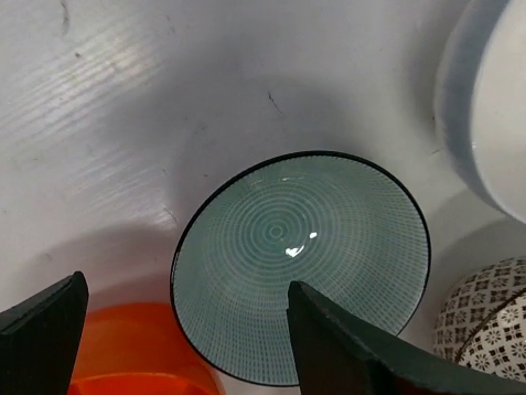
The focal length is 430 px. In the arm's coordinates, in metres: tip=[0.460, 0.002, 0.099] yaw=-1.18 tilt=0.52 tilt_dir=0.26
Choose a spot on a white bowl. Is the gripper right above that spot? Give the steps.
White bowl: at (497, 74)
Going straight down, the gripper lands at: (184, 254)
Gap right in the image ≈ 0.145 m
Gap up in the image ≈ 0.071 m
Image right, in the arm's axes = (cos(yaw), sin(yaw)) = (cos(-1.18), sin(-1.18)) = (0.381, -0.925)
Image up, in the arm's axes = (-sin(yaw), cos(yaw)) = (0.925, 0.381)
Move = gap right × image right + gap up × image up = 0.145 × (0.381, -0.925) + 0.071 × (0.925, 0.381) = (0.121, -0.107) m
New position = tip + move = (0.460, 0.002) + (0.121, -0.107) = (0.581, -0.105) m
Length of the move = √(0.121² + (-0.107)²) = 0.162 m
Lined up (within 0.02 m)? 0.162 ≥ 0.02, so no
